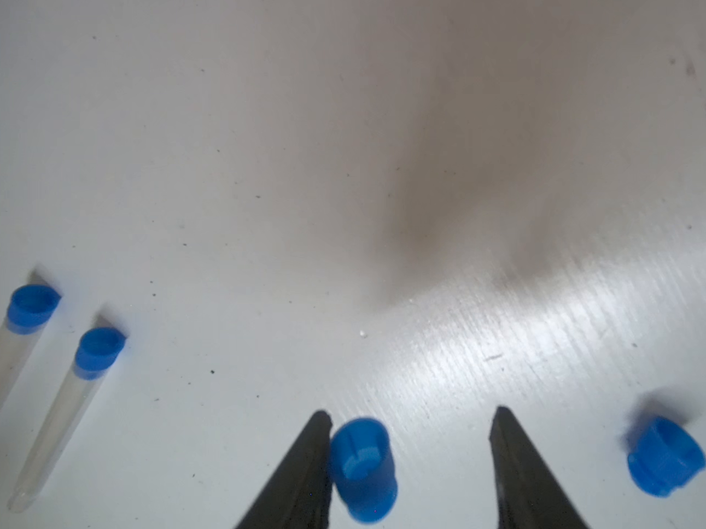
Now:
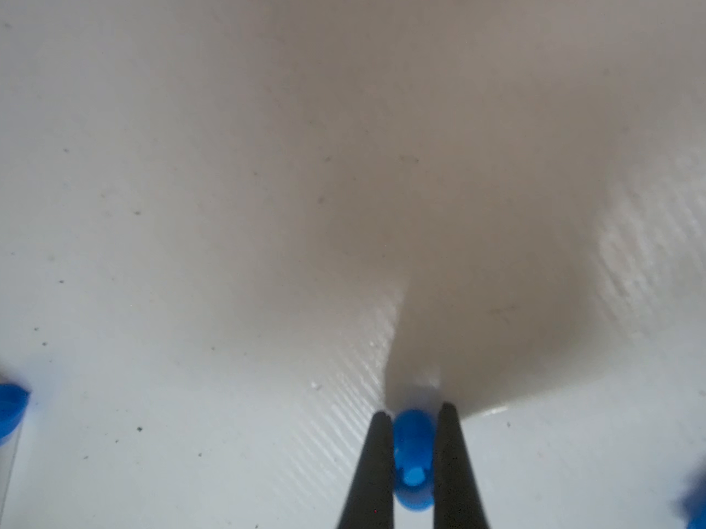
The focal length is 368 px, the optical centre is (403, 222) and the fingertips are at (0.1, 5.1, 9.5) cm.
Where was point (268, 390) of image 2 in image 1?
[326, 338]
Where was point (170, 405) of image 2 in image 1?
[244, 350]
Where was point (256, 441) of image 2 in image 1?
[309, 382]
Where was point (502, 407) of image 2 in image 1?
[497, 358]
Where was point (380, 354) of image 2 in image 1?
[416, 309]
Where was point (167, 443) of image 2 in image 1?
[234, 384]
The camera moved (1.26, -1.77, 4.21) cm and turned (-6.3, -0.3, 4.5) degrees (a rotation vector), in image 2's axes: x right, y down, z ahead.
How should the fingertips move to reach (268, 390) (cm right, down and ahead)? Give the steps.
Match in image 1: (326, 338)
Lens distortion: small
Corrected for the turn = (326, 338) rotated by (6.3, 0.3, -4.5) degrees = (338, 300)
Parallax in y = 300 - 390 = -90 px
Pixels from centre = 300 - 222 = 78 px
Depth = (focal length × move down - pixels from centre × move ahead) / parallax = (368 × (-1.77) - 78 × 4.21) / (-90) = (-651.36 - 328.38) / (-90) = -979.74 / (-90) = 10.9 cm
Right of the camera ≈ -4.0 cm
Down from the camera ≈ 4.7 cm
Offset = (right, down, depth) - fingertips = (-4.0, 4.7, 10.9) - (0.1, 5.1, 9.5) = (-4.1, -0.4, 1.4) cm
Would the fingertips close on that exact spot? maybe
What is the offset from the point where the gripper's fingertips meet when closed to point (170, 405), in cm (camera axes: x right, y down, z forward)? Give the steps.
Match in image 1: (244, 350)
Lens distortion: small
Corrected for the turn = (244, 350) rotated by (6.3, 0.3, -4.5) degrees = (260, 317)
Parallax in x = 260 - 170 = 90 px
Pixels from centre = 260 - 403 = -143 px
Depth = (focal length × move right - pixels from centre × move ahead) / parallax = (368 × 1.26 - (-143) × 4.21) / 90 = (463.68 - (-602.03)) / 90 = 1065.71 / 90 = 11.8 cm
Right of the camera ≈ -7.5 cm
Down from the camera ≈ 5.5 cm
Offset = (right, down, depth) - fingertips = (-7.5, 5.5, 11.8) - (0.1, 5.1, 9.5) = (-7.6, 0.4, 2.3) cm
Would the fingertips close on that exact spot? no
